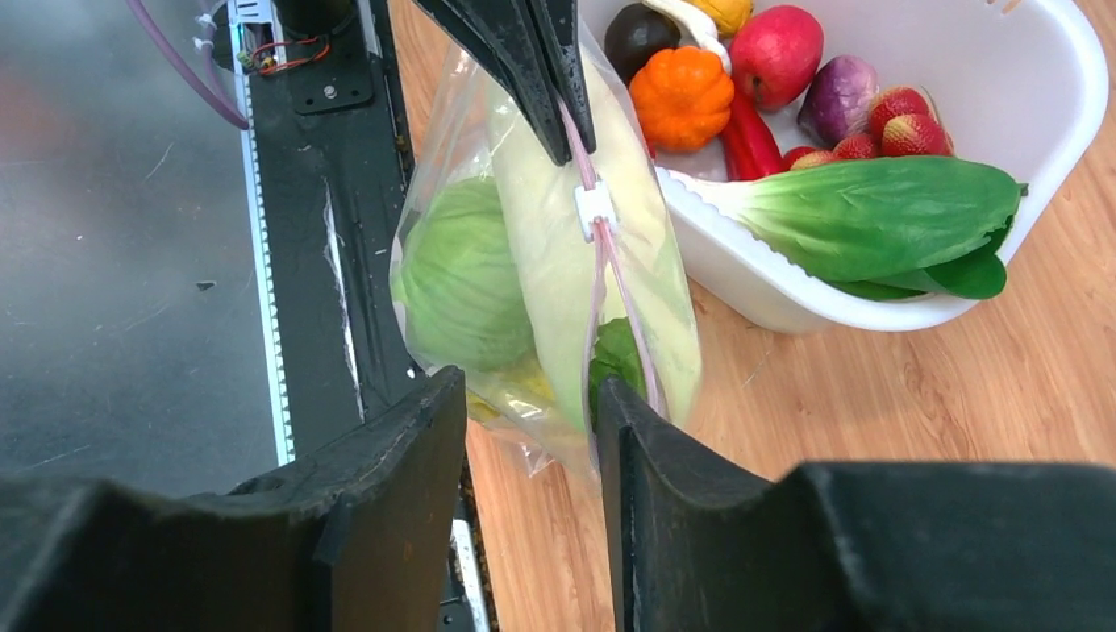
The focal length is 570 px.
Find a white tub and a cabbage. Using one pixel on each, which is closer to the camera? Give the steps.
White tub: at (1006, 58), depth ≈ 38.6 cm
Cabbage: at (454, 283), depth ≈ 25.7 cm
Compare the depths: 25.7 < 38.6
Closer: cabbage
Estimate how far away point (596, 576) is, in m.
0.407
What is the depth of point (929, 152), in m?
0.369
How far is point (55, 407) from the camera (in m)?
0.426
